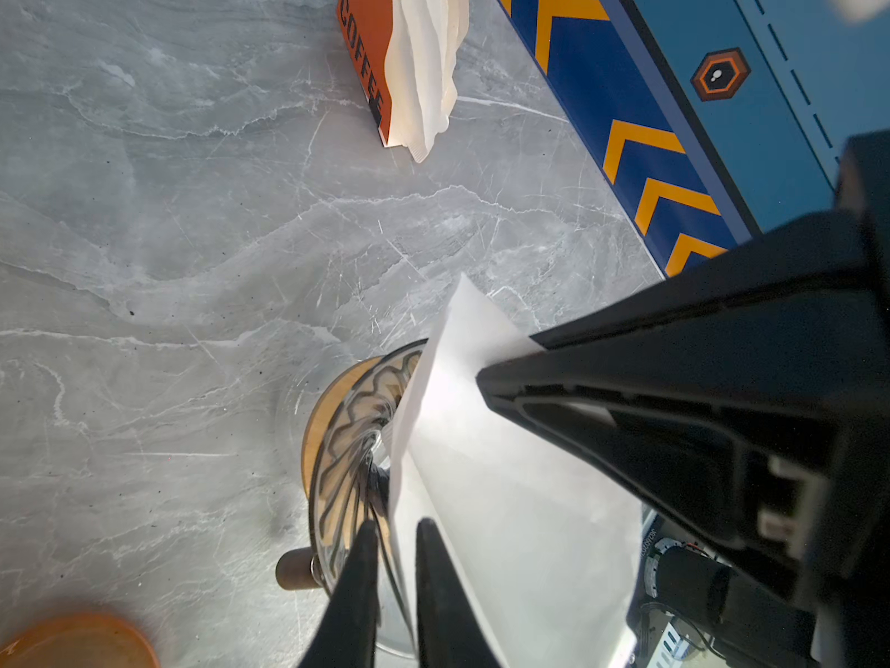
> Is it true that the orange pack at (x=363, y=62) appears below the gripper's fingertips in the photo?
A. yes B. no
B. no
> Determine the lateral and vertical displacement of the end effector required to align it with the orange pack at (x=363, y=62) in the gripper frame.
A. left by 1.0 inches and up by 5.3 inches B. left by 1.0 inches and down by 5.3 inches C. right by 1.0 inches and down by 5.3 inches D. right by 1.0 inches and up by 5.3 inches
A. left by 1.0 inches and up by 5.3 inches
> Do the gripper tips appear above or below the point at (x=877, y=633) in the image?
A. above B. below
A. above
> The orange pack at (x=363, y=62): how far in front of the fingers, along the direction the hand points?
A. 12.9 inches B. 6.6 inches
A. 12.9 inches
